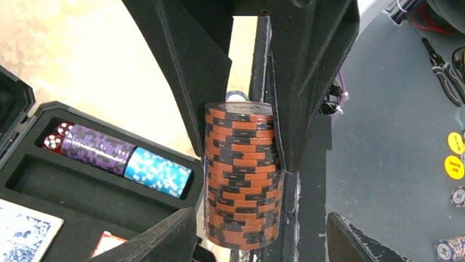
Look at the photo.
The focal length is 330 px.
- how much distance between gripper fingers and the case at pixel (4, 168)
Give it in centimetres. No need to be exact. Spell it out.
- Thirty-three centimetres
